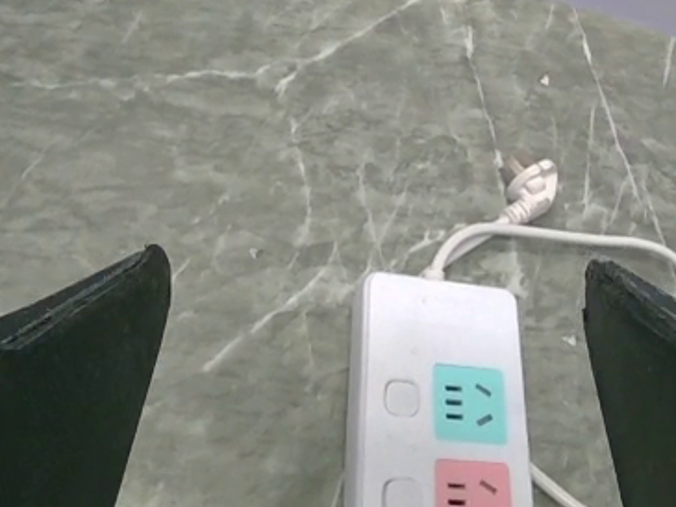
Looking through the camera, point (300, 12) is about 18.6 inches away.
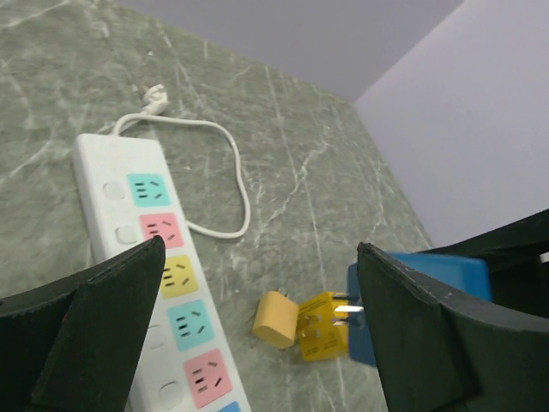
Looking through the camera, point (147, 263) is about 5.1 inches away.
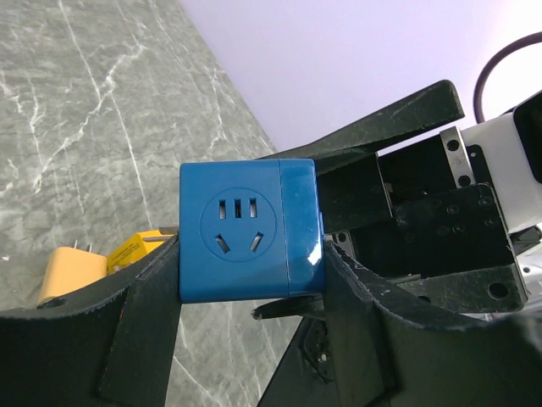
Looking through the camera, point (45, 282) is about 9.7 inches away.
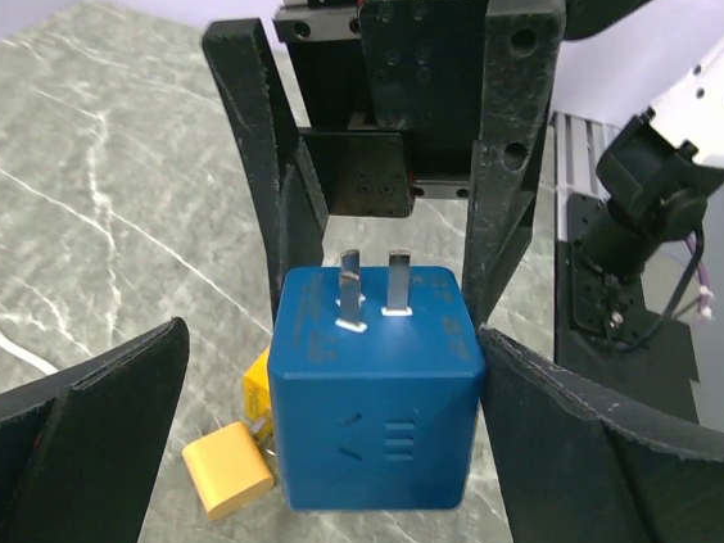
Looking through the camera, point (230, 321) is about 15.6 inches away.
